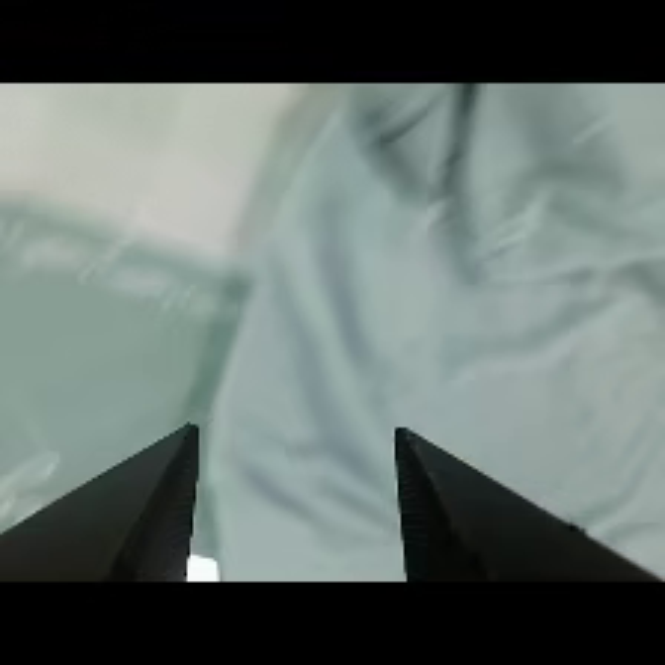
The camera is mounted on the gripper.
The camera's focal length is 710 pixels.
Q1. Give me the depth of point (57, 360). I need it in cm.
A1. 28.3 cm or so.

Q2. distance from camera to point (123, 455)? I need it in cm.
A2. 30.8 cm, roughly.

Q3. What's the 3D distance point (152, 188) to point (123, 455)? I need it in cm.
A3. Around 11.5 cm, point to point.

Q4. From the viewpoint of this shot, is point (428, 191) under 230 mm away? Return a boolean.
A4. False

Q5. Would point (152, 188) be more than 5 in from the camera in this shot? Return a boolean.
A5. True

